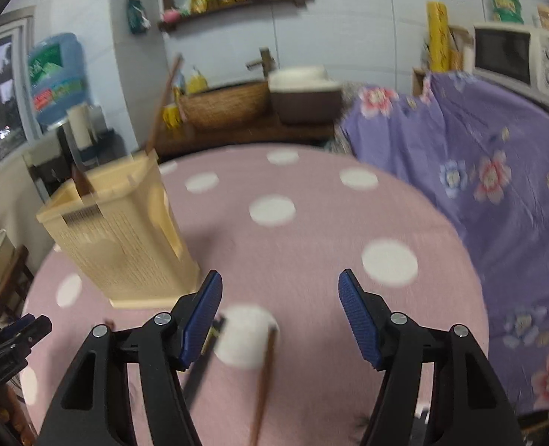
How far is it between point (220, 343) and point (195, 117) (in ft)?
2.544

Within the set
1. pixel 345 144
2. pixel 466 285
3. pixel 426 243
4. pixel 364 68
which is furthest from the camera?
pixel 364 68

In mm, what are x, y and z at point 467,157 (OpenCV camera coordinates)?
(641, -211, 539)

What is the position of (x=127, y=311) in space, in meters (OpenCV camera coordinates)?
(-0.188, 0.115, 0.234)

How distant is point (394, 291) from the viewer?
0.220 meters

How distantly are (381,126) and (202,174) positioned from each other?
0.526 m

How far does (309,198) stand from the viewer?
37.3 centimetres

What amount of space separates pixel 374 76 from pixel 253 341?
1.196m

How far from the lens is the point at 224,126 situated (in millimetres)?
753

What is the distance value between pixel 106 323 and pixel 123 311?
32mm

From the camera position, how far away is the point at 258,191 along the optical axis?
407mm

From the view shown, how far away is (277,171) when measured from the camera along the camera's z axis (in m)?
0.459

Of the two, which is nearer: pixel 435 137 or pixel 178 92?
pixel 435 137

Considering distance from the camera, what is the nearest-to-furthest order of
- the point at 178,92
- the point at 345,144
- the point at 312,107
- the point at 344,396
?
the point at 344,396, the point at 312,107, the point at 345,144, the point at 178,92

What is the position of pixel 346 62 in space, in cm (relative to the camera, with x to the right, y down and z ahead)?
(34.4, -76.5, 86.8)

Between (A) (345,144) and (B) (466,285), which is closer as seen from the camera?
(B) (466,285)

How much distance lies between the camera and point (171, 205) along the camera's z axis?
414 millimetres

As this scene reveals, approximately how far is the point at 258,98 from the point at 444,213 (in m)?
0.736

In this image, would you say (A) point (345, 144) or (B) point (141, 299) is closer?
(B) point (141, 299)

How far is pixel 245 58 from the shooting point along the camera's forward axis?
90.2cm

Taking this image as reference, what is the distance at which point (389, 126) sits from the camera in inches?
23.14

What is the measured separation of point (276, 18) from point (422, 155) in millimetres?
888

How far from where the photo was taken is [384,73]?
86.6 centimetres
